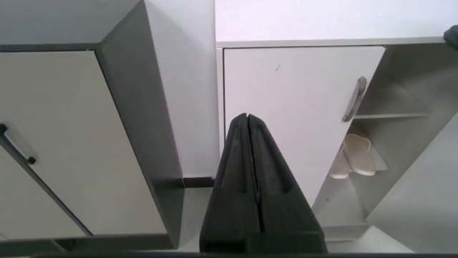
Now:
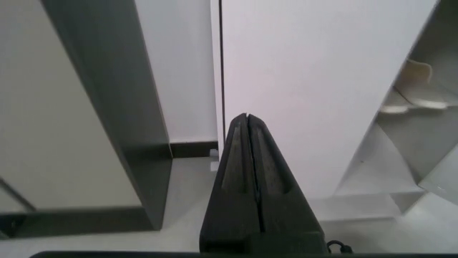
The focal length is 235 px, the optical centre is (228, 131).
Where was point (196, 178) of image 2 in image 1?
[203, 205]
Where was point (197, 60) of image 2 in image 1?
[207, 125]
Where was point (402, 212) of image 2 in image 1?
[358, 237]
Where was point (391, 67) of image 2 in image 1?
[326, 163]
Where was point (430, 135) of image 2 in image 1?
[373, 185]
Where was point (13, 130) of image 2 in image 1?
[93, 192]
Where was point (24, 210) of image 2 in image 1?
[86, 235]
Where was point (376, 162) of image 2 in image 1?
[338, 200]
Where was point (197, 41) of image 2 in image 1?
[206, 114]
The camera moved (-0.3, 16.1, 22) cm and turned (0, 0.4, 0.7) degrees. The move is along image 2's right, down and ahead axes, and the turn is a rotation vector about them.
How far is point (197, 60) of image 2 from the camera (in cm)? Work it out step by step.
In image 1: (207, 125)
Lens distortion: small
With the camera's turn undone = (207, 125) rotated by (0, -0.4, -0.7) degrees = (205, 125)
Parallax in y = 125 - 60 = 65 px
Pixels from centre = 125 - 131 = -6 px
Depth = (focal length × move down - pixels from centre × move ahead) / parallax = (235 × 16.1 - (-6) × 22) / 65 = (3783.5 - (-132)) / 65 = 3915.5 / 65 = 60.2 cm
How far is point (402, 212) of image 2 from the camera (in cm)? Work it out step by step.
In image 1: (358, 237)
Lens distortion: small
With the camera's turn undone = (358, 237) rotated by (0, -0.4, -0.7) degrees = (357, 235)
Parallax in x = 357 - 402 = -45 px
Pixels from centre = 357 - 228 = 129 px
Depth = (focal length × move right - pixels from centre × move ahead) / parallax = (235 × (-0.3) - 129 × 22) / (-45) = (-70.5 - 2838) / (-45) = -2908.5 / (-45) = 64.6 cm
